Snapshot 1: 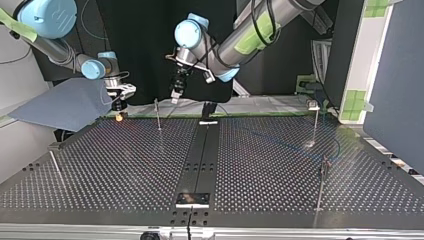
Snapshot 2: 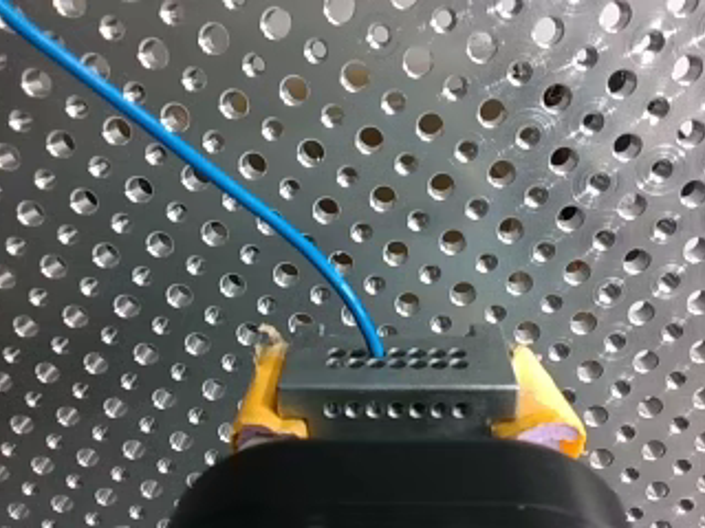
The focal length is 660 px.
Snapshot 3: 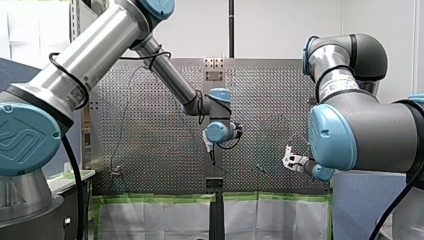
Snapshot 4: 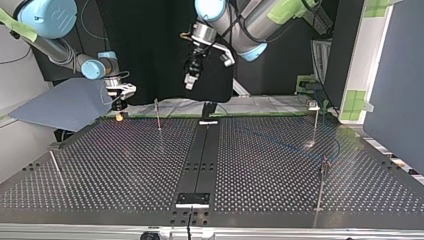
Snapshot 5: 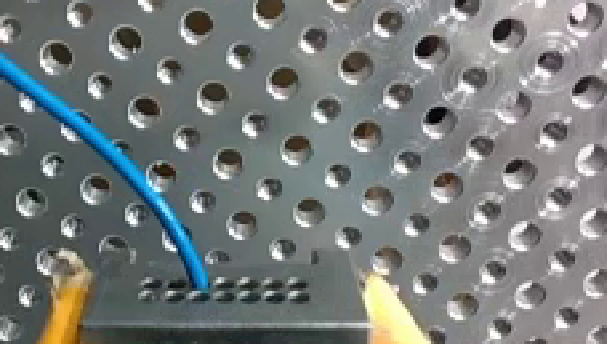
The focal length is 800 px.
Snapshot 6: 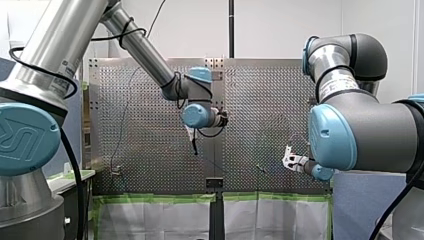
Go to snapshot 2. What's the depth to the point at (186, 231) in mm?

234 mm

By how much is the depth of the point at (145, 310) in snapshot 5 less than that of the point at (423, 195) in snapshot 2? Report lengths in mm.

102 mm

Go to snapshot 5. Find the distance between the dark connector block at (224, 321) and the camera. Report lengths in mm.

119 mm

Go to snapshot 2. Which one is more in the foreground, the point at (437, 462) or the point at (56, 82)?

the point at (437, 462)

